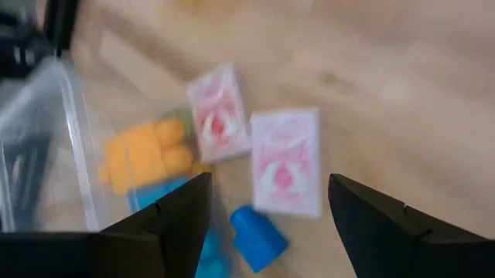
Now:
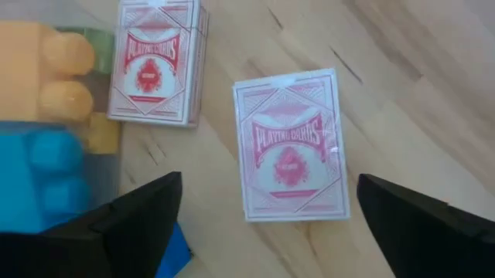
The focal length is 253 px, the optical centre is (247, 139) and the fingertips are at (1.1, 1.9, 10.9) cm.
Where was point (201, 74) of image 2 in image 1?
[248, 111]
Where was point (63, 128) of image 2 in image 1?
[180, 177]
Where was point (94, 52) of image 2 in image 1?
[183, 125]
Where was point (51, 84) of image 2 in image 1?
[167, 152]
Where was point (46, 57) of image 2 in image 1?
[159, 139]
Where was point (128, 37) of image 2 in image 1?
[198, 107]
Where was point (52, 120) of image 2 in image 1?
[174, 173]
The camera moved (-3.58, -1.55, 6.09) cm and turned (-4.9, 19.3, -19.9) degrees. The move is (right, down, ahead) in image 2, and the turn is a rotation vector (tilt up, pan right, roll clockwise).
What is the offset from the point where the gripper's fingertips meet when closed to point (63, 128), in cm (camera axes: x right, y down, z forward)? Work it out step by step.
Match in image 1: (180, 177)
Lens distortion: small
With the camera's turn undone = (180, 177) rotated by (4.9, -19.3, 19.9) degrees = (71, 114)
Parallax in y = 114 - 128 = -14 px
Pixels from centre = 114 - 139 = -25 px
Depth = (focal length × move down - pixels from centre × move ahead) / parallax = (253 × (-1.55) - (-25) × 6.09) / (-14) = (-392.15 - (-152.25)) / (-14) = -239.9 / (-14) = 17.1 cm
Right of the camera ≈ -12.6 cm
Down from the camera ≈ -0.8 cm
From the fingertips = (right, down, depth) - fingertips = (-12.6, -0.8, 17.1) - (1.1, 1.9, 10.9) = (-13.7, -2.7, 6.2) cm
Would closing now pinch that exact spot? no
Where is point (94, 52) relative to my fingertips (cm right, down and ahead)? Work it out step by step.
Match in image 1: (183, 125)
Lens distortion: small
With the camera's turn undone = (183, 125) rotated by (4.9, -19.3, 19.9) degrees = (95, 58)
Parallax in y = 58 - 52 = 6 px, too small to triangulate
Depth ≈ 18.2 cm
Right of the camera = (x - centre x) × depth / focal length = (94 - 247) × 18.2 / 253 = -11.0 cm
Down from the camera = (y - centre y) × depth / focal length = (52 - 139) × 18.2 / 253 = -6.3 cm
From the fingertips = (right, down, depth) - fingertips = (-11.0, -6.3, 18.2) - (1.1, 1.9, 10.9) = (-12.1, -8.2, 7.3) cm
Would closing now pinch that exact spot? no
